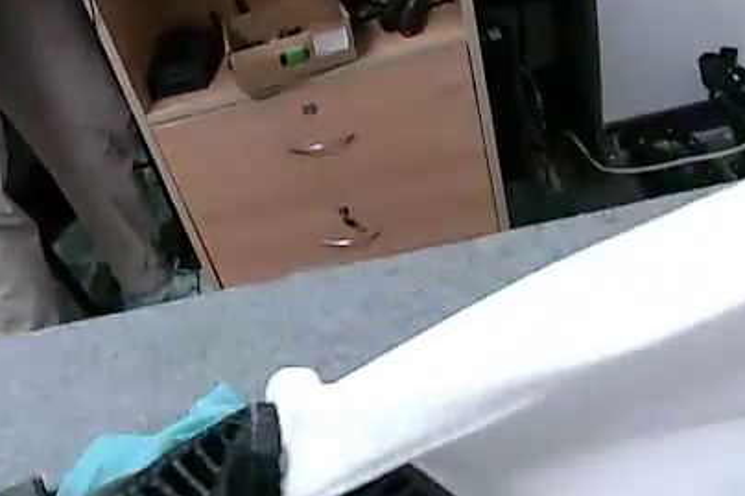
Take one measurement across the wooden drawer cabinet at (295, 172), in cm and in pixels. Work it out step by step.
Real size ≈ 47.0 cm
Opposite edges: (185, 195), (479, 135)
Size in pixels = √((479 - 185)² + (195 - 135)²) = 300 px
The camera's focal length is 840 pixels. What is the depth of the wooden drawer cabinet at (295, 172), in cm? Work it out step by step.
Depth = focal length × real size / size in pixels = 840 × 47.0 / 300 = 131.6 cm
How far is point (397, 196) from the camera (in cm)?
133.1
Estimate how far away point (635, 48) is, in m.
1.425
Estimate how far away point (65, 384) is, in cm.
65.0
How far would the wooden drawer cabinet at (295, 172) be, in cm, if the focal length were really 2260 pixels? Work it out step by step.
Depth = focal length × real size / size in pixels = 2260 × 47.0 / 300 = 354.1 cm
